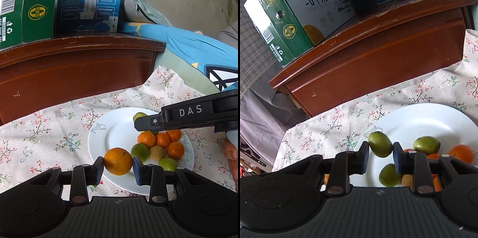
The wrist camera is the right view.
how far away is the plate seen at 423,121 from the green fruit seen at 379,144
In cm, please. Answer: about 12.4 cm
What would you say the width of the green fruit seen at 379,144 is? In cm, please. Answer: about 2.0 cm
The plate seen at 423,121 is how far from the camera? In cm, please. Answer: about 24.1 cm
